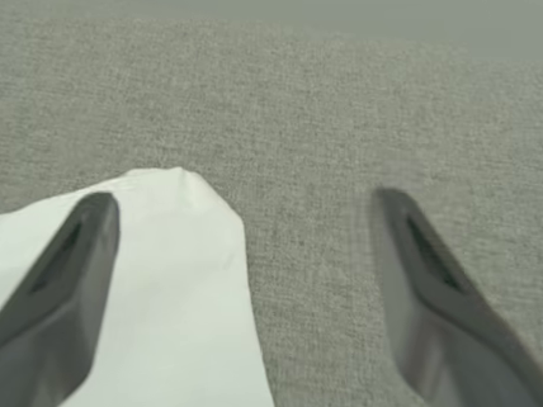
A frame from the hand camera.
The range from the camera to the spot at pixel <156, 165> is 211 mm.
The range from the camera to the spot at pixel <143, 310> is 172 mm.
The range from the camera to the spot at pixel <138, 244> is 180 mm.
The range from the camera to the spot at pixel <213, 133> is 225 mm.
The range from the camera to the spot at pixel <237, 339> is 175 mm.
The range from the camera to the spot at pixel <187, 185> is 192 mm.
